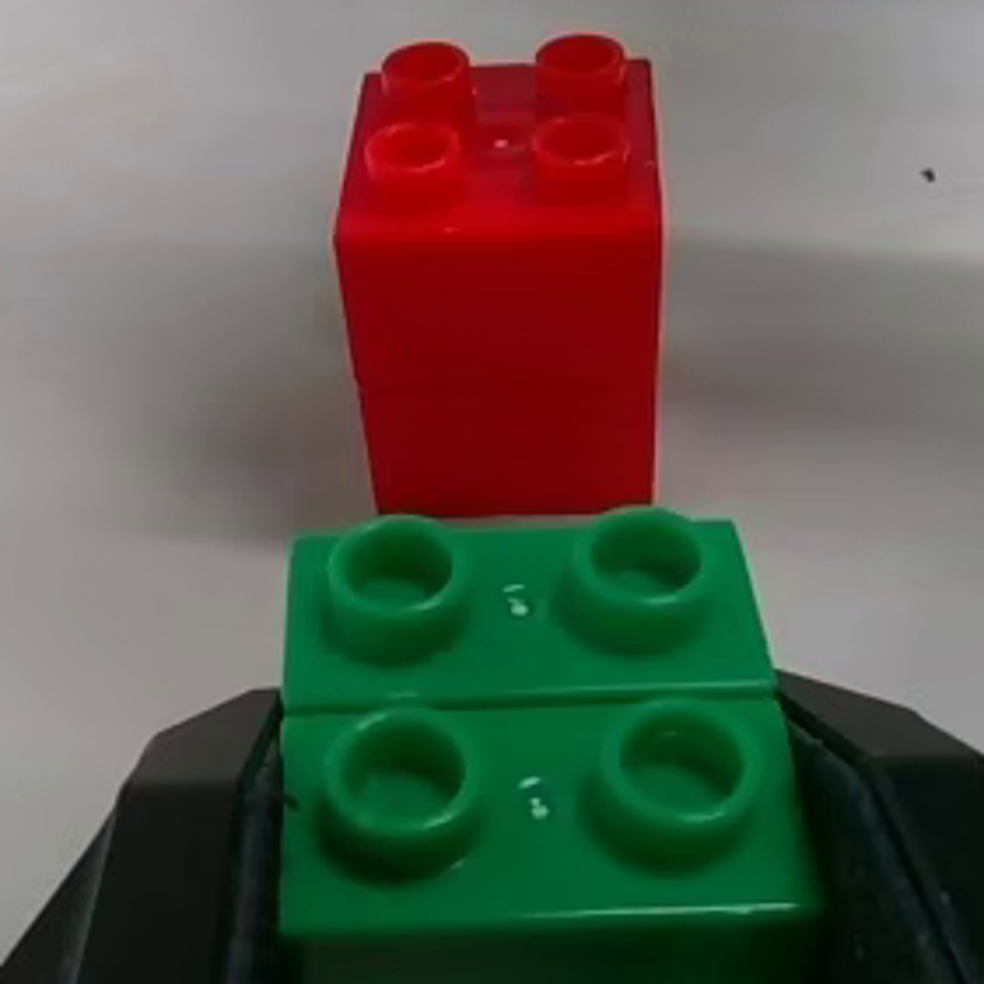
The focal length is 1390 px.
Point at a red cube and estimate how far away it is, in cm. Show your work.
Position in the image: (502, 190)
Endpoints: (342, 282), (661, 272)
Size in pixels = sqrt((661 - 342)**2 + (282 - 272)**2) = 319 px
Real size ~ 2.9 cm
Depth = focal length * real size / size in pixels = 1390 * 2.9 / 319 = 12.6 cm
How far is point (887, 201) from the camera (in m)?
0.182
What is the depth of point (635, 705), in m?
0.083
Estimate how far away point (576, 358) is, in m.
0.131
